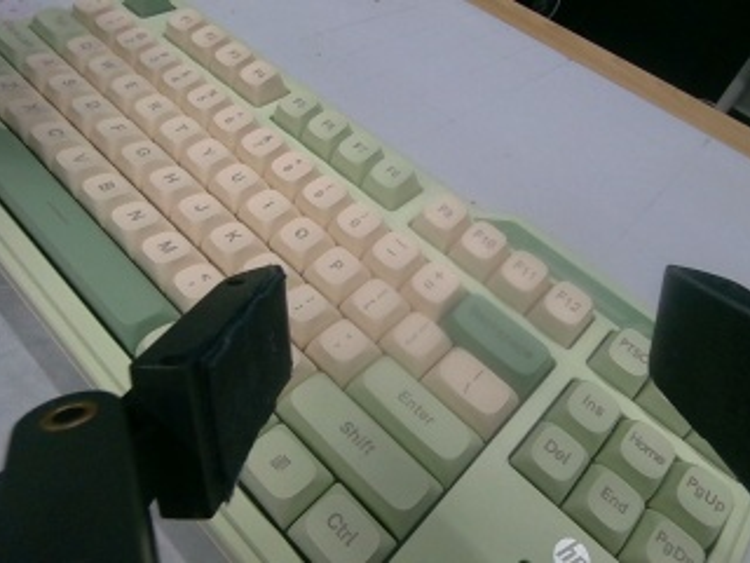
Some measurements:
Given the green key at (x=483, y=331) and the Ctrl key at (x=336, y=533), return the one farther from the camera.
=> the green key
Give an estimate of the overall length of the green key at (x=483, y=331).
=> about 0.035 meters
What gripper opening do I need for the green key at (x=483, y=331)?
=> about 0.017 meters
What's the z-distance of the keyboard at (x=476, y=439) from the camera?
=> about 0.150 meters
